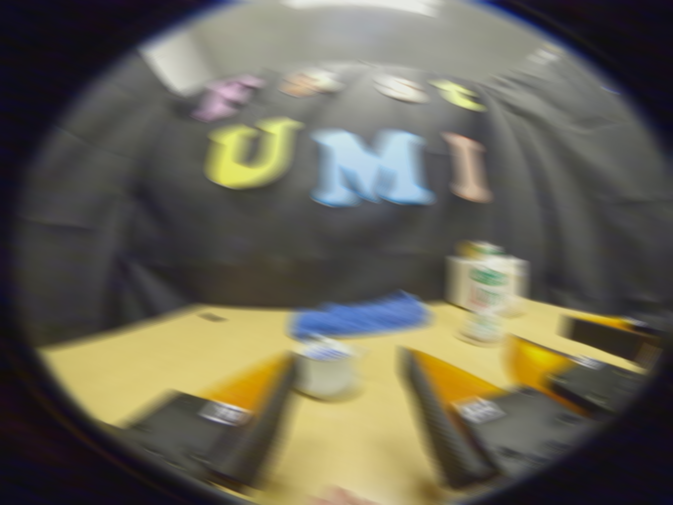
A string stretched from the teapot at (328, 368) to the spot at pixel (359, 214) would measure 571 millimetres.
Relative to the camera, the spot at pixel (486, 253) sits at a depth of 362 millimetres.
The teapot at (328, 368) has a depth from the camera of 240 millimetres.
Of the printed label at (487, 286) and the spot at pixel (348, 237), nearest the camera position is the printed label at (487, 286).
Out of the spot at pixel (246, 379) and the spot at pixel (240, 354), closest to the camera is the spot at pixel (246, 379).
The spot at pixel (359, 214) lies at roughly 720 millimetres from the camera.
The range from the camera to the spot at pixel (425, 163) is 715 millimetres.
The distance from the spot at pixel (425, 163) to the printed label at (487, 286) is 574 millimetres.
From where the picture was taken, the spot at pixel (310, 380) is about 241 millimetres away.
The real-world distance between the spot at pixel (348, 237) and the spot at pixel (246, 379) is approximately 646 millimetres.
